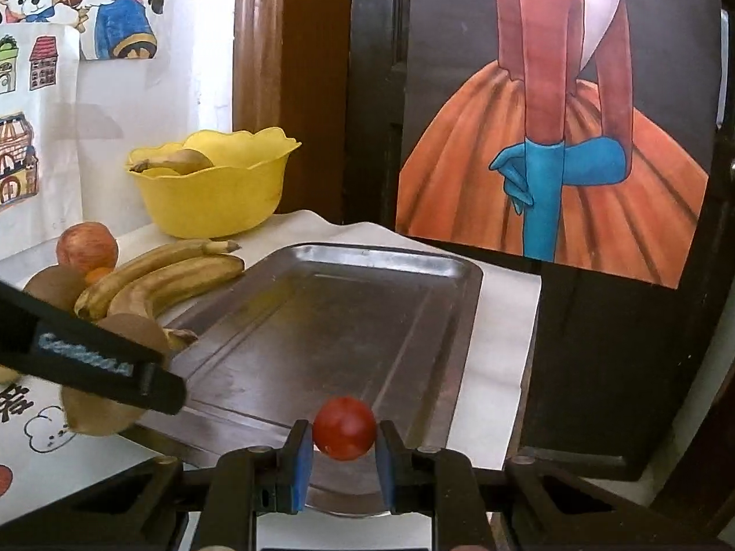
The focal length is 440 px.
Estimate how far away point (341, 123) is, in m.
0.70
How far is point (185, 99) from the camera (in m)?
0.54
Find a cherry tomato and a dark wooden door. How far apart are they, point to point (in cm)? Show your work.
Cherry tomato: pixel (344, 428), depth ≈ 13.0 cm
Dark wooden door: pixel (373, 102), depth ≈ 68.1 cm
Difference in the image plane ≈ 42.7 cm
Depth difference = 68.1 − 13.0 = 55.1 cm
Distance = √(difference in the image plane² + depth difference²) = √(42.7² + 55.1²) = 69.7 cm
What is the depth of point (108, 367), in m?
0.11
